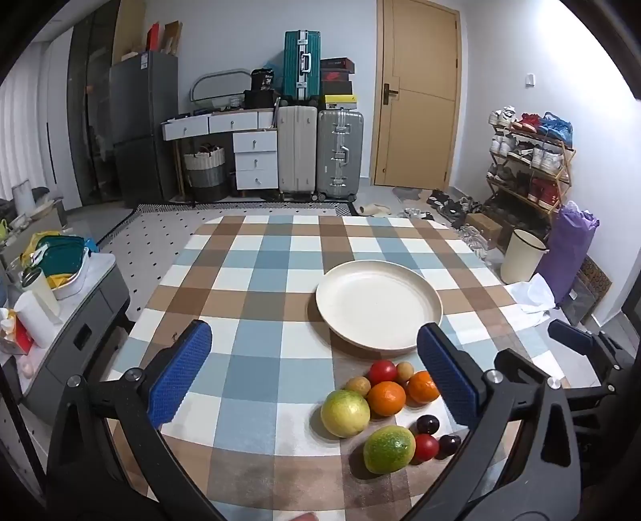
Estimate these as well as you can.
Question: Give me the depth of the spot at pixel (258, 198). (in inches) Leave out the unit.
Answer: 78.9

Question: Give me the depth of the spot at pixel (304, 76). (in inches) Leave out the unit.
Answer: 59.3

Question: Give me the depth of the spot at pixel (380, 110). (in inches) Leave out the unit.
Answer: 80.2

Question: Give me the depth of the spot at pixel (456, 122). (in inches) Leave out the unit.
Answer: 80.0

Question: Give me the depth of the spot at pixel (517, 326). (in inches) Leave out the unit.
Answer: 12.5

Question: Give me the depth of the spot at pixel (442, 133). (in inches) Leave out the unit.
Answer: 84.0

